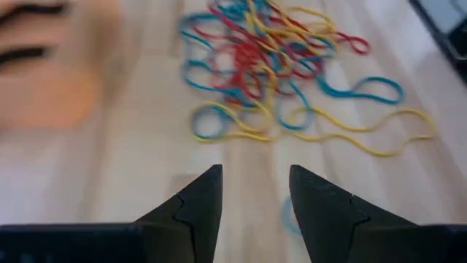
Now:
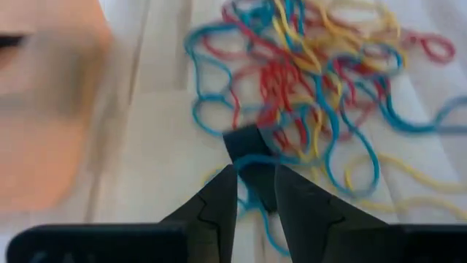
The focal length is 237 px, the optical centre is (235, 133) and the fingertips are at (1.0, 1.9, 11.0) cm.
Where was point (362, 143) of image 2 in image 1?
[302, 100]
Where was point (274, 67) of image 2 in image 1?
[244, 46]
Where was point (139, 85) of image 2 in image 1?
[141, 50]
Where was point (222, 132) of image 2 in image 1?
[204, 86]
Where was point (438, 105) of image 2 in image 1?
[357, 80]
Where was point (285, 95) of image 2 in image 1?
[251, 65]
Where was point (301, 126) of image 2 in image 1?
[260, 84]
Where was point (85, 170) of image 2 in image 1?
[97, 105]
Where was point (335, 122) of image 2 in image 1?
[284, 84]
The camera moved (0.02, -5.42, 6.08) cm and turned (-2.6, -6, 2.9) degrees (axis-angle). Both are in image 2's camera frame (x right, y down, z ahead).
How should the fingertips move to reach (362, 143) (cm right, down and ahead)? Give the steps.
Match in image 1: (302, 100)
Lens distortion: small
With the camera's turn undone = (302, 100) rotated by (2.6, 6, -2.9) degrees = (328, 83)
Parallax in y = 83 − 143 = -60 px
Pixels from centre = 83 − 133 = -50 px
Depth = (focal length × move down − pixels from centre × move ahead) ÷ parallax = (237 × (-5.42) − (-50) × 6.08) ÷ (-60) = (-1284.54 − (-304)) ÷ (-60) = -980.54 ÷ (-60) = 16.3 cm
Right of the camera = (x − centre x) × depth ÷ focal length = (362 − 235) × 16.3 ÷ 237 = 8.7 cm
Down from the camera = (y − centre y) × depth ÷ focal length = (143 − 133) × 16.3 ÷ 237 = 0.7 cm
Offset = (right, down, depth) − fingertips = (8.7, 0.7, 16.3) − (1.0, 1.9, 11.0) = (7.7, -1.2, 5.3) cm
Between the fingers? no
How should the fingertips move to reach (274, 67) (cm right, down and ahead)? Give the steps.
Match in image 1: (244, 46)
Lens distortion: small
With the camera's turn undone = (244, 46) rotated by (2.6, 6, -2.9) degrees = (265, 32)
Parallax in y = 32 − 67 = -35 px
Pixels from centre = 32 − 133 = -101 px
Depth = (focal length × move down − pixels from centre × move ahead) ÷ parallax = (237 × (-5.42) − (-101) × 6.08) ÷ (-35) = (-1284.54 − (-614.08)) ÷ (-35) = -670.46 ÷ (-35) = 19.2 cm
Right of the camera = (x − centre x) × depth ÷ focal length = (274 − 235) × 19.2 ÷ 237 = 3.2 cm
Down from the camera = (y − centre y) × depth ÷ focal length = (67 − 133) × 19.2 ÷ 237 = -5.3 cm
Offset = (right, down, depth) − fingertips = (3.2, -5.3, 19.2) − (1.0, 1.9, 11.0) = (2.2, -7.2, 8.2) cm
Between the fingers? no
